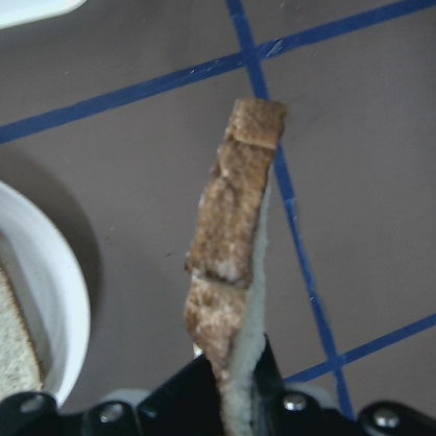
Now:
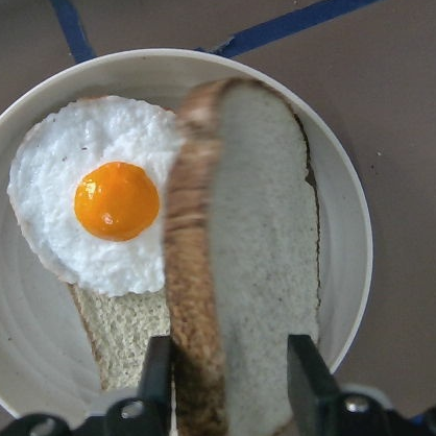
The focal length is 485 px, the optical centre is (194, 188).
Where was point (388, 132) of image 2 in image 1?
[118, 212]
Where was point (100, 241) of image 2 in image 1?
out of view
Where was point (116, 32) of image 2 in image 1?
out of view
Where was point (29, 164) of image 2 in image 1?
out of view
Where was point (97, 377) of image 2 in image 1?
out of view
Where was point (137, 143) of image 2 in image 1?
out of view
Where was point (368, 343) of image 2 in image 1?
[108, 378]
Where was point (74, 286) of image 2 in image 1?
out of view
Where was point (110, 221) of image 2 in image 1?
out of view
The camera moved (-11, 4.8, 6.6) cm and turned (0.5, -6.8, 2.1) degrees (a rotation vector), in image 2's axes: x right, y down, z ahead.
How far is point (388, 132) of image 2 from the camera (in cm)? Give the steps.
Same point in image 1: (118, 212)
Lens distortion: small
Corrected for the turn = (118, 212) rotated by (-0.5, 6.8, -2.1) degrees = (177, 218)
Parallax in x = 177 − 388 = -211 px
Pixels from centre = 177 − 194 = -17 px
Depth = (focal length × move right − pixels from centre × move ahead) ÷ parallax = (485 × (-11) − (-17) × 6.6) ÷ (-211) = (-5335 − (-112.2)) ÷ (-211) = -5222.8 ÷ (-211) = 24.8 cm
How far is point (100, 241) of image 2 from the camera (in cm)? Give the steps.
Same point in image 1: out of view, so can't triangulate
Depth by eye ≈ 21.4 cm
